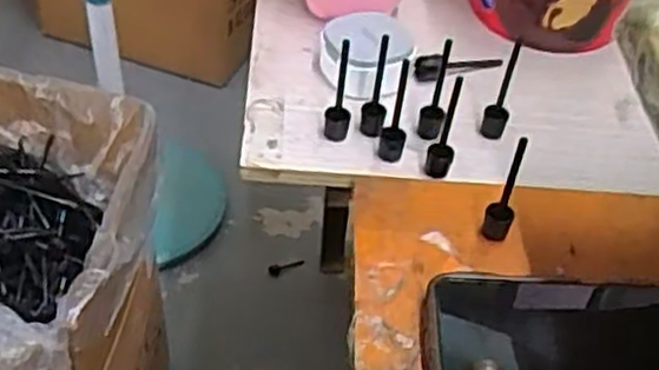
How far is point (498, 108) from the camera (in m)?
0.482
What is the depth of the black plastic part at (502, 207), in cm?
42.6
